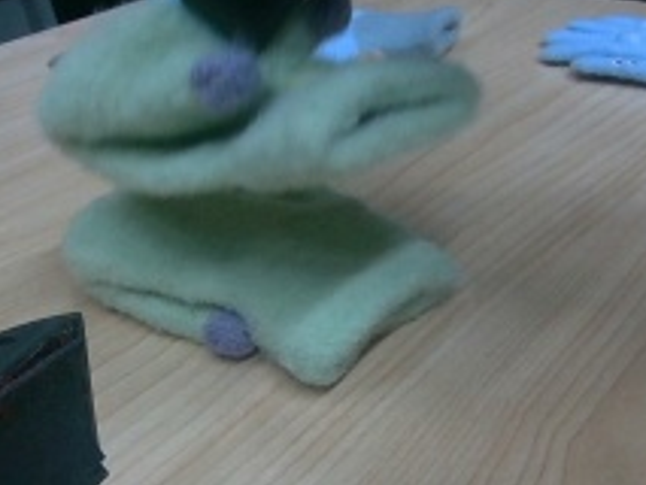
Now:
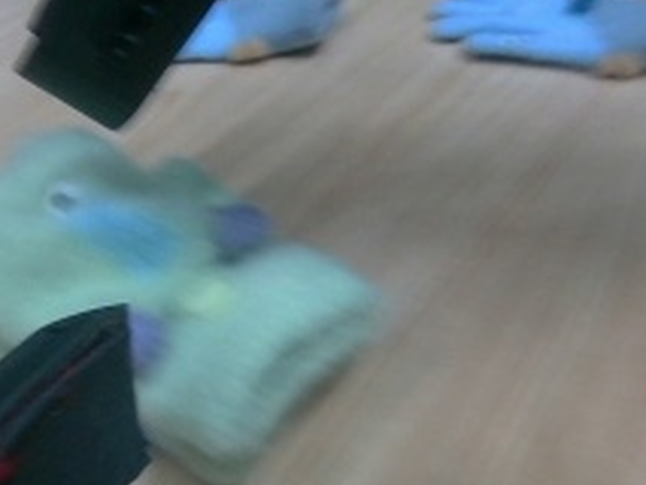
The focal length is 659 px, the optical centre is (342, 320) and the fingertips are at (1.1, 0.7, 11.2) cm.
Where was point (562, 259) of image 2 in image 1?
out of view
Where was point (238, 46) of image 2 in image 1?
[361, 59]
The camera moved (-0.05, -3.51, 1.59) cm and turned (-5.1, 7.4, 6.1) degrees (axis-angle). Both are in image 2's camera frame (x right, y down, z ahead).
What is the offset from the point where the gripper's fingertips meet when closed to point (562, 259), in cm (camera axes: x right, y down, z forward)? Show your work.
Match in image 1: out of view, so can't triangulate
Depth by eye ≈ 20.9 cm
Right of the camera = (x − centre x) × depth / focal length = (562 − 342) × 20.9 / 659 = 7.0 cm
Down from the camera = (y − centre y) × depth / focal length = (259 − 320) × 20.9 / 659 = -1.9 cm
Offset = (right, down, depth) − fingertips = (7.0, -1.9, 20.9) − (1.1, 0.7, 11.2) = (5.9, -2.6, 9.7) cm
Is that point where the fingertips would close? no
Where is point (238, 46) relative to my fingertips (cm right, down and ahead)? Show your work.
Match in image 1: (361, 59)
Lens distortion: small
Without the rotation = (361, 59) rotated by (5.1, -7.4, -6.1) degrees = (242, -10)
Disparity in y = -10 − 46 = -56 px
Pixels from centre = -10 − 320 = -330 px
Depth = (focal length × move down − pixels from centre × move ahead) / disparity = (659 × (-3.51) − (-330) × 1.59) / (-56) = (-2313.09 − (-524.7)) / (-56) = -1788.39 / (-56) = 31.9 cm
Right of the camera = (x − centre x) × depth / focal length = (238 − 342) × 31.9 / 659 = -5.0 cm
Down from the camera = (y − centre y) × depth / focal length = (46 − 320) × 31.9 / 659 = -13.3 cm
Offset = (right, down, depth) − fingertips = (-5.0, -13.3, 31.9) − (1.1, 0.7, 11.2) = (-6.1, -14.0, 20.7) cm
Is that point where the fingertips would close? no
